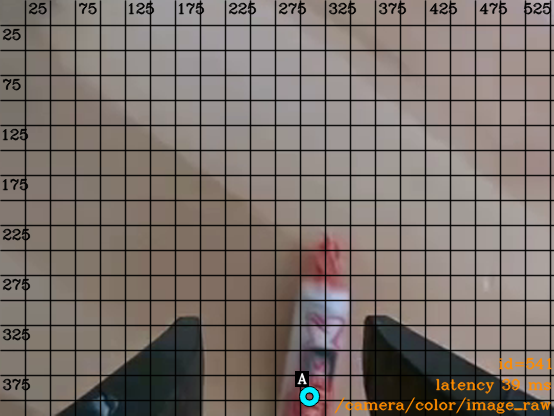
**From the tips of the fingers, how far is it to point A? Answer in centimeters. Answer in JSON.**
{"answer_cm": 3.3}

